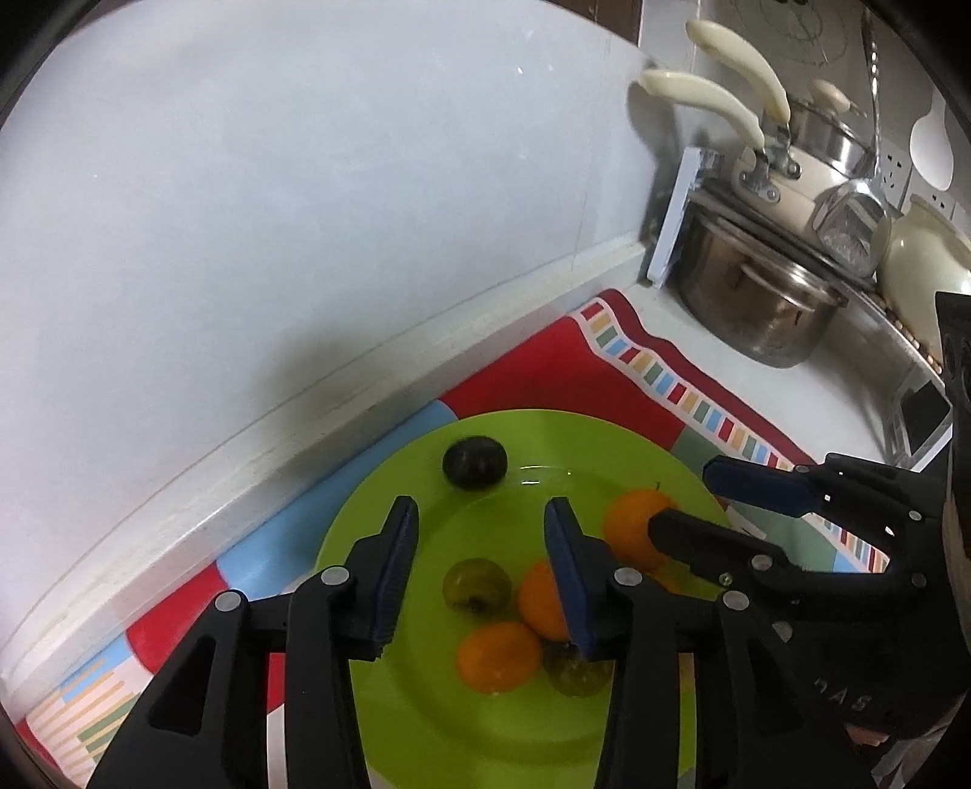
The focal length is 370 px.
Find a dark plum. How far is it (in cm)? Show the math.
Pixel: (476, 463)
Opposite edges: (442, 463), (507, 463)
Size in pixels = 507 - 442 = 65 px
Real size ≈ 3.3 cm
Depth = focal length · real size / size in pixels = 370 · 3.3 / 65 = 18.8 cm
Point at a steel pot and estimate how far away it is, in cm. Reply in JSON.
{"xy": [759, 310], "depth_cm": 26.4}
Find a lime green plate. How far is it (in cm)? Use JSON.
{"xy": [582, 428], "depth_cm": 21.0}
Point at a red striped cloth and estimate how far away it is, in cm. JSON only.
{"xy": [613, 371], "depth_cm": 26.4}
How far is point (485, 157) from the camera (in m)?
0.154
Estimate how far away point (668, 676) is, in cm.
4.6
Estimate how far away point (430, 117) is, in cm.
11.9
